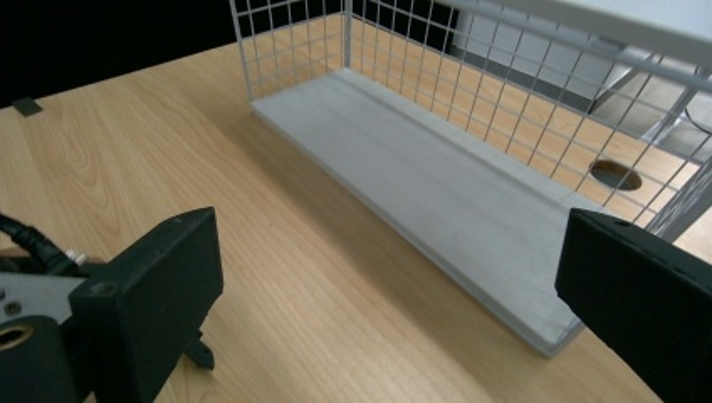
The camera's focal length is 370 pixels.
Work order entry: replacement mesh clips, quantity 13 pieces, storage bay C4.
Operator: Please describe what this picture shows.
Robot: The picture shows an empty white shelf unit with wire grid sides on a wooden surface, with black gripper fingers visible on the left and right.
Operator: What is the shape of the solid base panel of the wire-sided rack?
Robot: The base panel is a long, flat rectangle.
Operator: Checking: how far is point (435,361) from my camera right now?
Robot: 24.1 cm
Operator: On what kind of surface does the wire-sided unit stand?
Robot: A light wood-grain tabletop
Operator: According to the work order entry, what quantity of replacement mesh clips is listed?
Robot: The listed quantity is 13 pieces.
